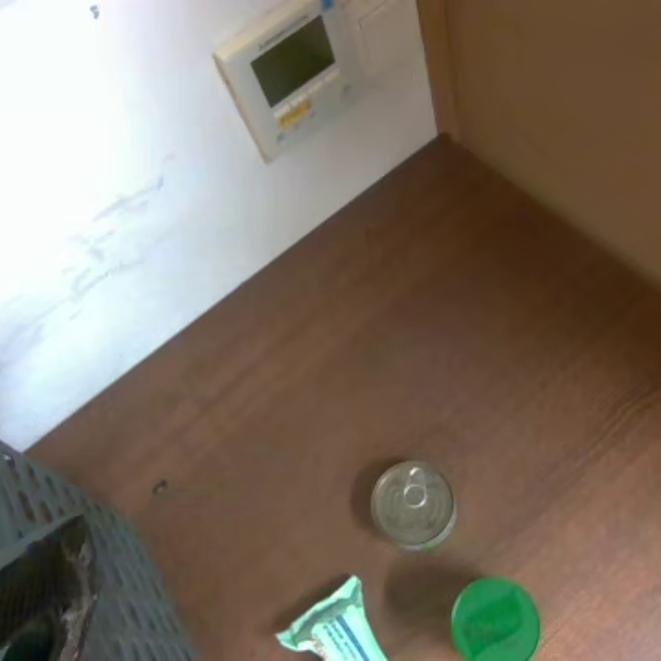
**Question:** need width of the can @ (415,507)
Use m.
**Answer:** 0.079 m.

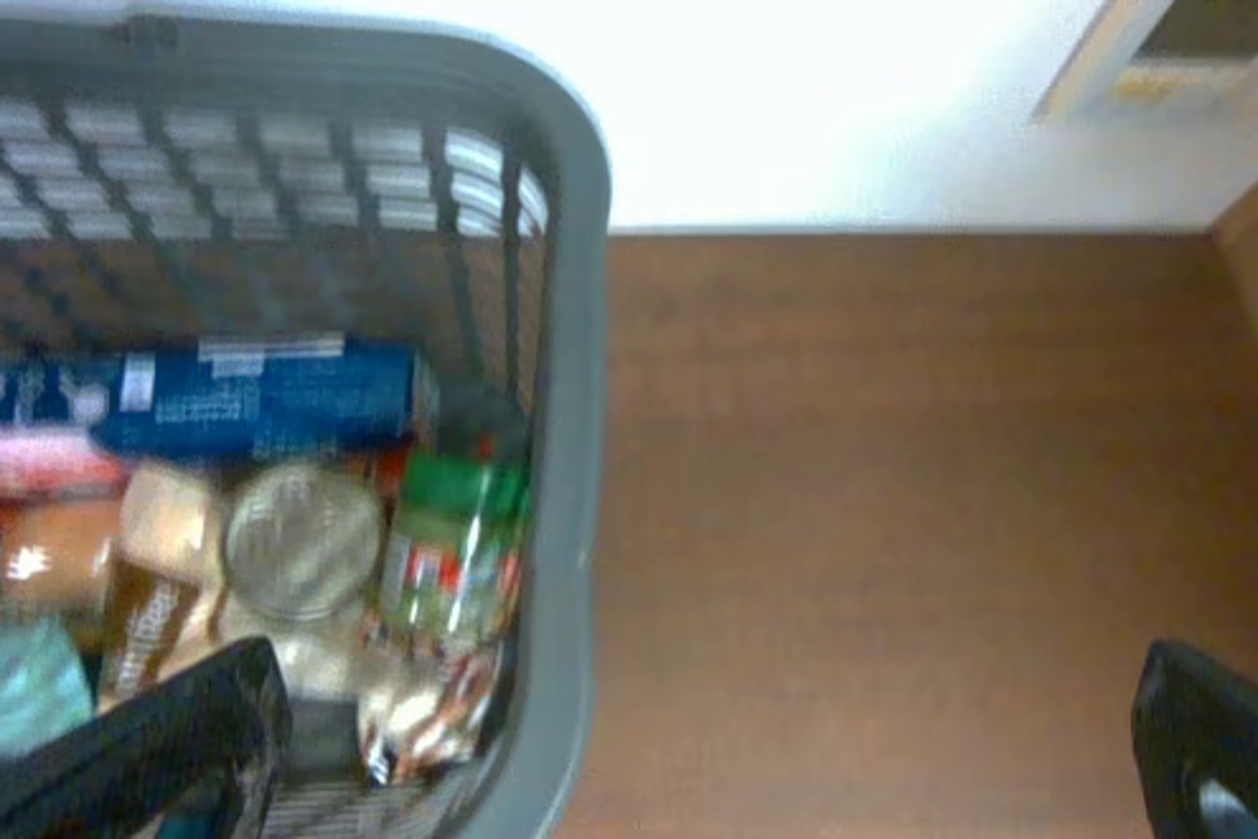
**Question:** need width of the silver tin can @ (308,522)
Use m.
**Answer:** 0.071 m.

